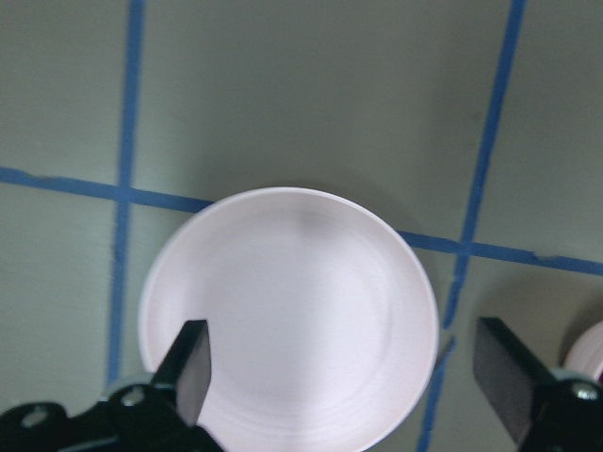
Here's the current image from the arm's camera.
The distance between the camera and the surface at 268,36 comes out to 268 mm.
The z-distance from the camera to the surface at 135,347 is 289 mm.
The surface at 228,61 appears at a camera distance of 268 mm.
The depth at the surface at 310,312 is 296 mm.
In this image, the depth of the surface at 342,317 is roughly 302 mm.
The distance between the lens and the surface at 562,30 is 286 mm.
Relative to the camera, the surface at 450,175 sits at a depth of 296 mm.
